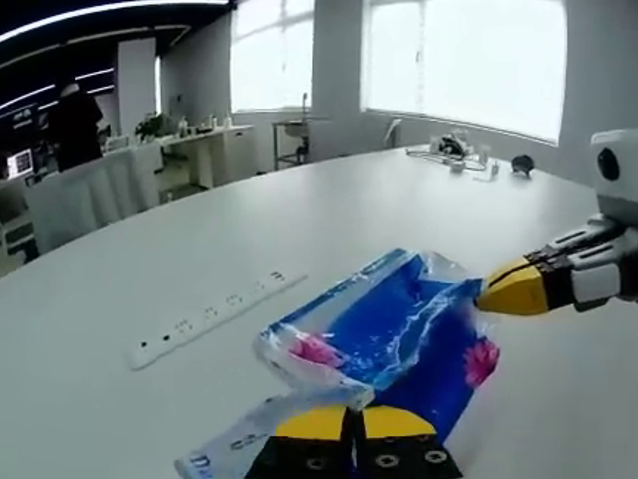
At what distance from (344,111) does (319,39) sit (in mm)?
893

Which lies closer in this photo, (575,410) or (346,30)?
(575,410)

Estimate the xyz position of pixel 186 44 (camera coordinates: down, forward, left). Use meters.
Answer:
(-3.768, 4.741, 2.646)

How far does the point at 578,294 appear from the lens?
131mm

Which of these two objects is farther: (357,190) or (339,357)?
(357,190)

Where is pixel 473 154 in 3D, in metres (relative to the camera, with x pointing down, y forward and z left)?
(-0.524, 1.622, -0.893)

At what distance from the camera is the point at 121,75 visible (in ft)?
13.294

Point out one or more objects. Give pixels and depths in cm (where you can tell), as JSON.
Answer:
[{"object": "white power strip", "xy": [208, 319], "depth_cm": 39.3}, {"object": "pale printed bag", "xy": [230, 453], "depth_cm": 18.5}, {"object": "blue plastic-wrapped tissue pack", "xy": [392, 338], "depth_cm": 15.0}, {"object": "white table", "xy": [65, 388]}]

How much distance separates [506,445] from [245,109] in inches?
178.52

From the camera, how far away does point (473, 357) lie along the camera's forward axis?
15.0 cm

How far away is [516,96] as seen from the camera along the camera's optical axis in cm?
174.8

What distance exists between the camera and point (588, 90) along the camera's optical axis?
1.287 metres

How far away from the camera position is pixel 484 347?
0.151 metres

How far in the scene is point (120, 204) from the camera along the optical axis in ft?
3.015

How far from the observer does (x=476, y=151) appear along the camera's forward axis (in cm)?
166.4

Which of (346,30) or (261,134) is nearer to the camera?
(346,30)

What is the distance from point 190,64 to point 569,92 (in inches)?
226.49

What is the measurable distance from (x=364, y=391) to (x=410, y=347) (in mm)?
40
